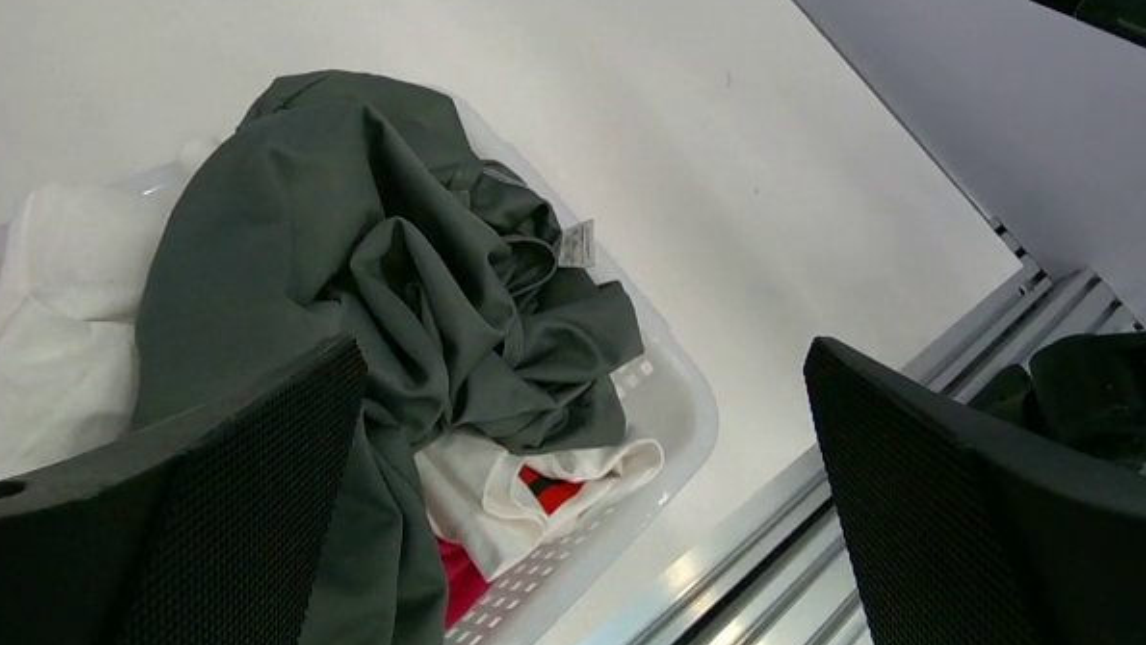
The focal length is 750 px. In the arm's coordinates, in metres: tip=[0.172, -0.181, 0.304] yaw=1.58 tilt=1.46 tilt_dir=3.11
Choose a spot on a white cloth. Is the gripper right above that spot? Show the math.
White cloth: at (54, 337)
Going straight down, the gripper lands at: (424, 539)
Gap right in the picture ≈ -0.130 m
Gap up in the picture ≈ 0.040 m
Picture right, in the arm's axes = (cos(yaw), sin(yaw)) = (cos(1.58), sin(1.58)) = (-0.009, 1.000)
Picture up, in the arm's axes = (-sin(yaw), cos(yaw)) = (-1.000, -0.009)
Move = gap right × picture right + gap up × picture up = -0.130 × (-0.009, 1.000) + 0.040 × (-1.000, -0.009) = (-0.039, -0.130) m
Goal = tip + move = (0.172, -0.181) + (-0.039, -0.130) = (0.133, -0.311) m
Length of the move = √((-0.039)² + (-0.130)²) = 0.136 m
Lined up (within 0.02 m)? 0.136 ≥ 0.02, so no
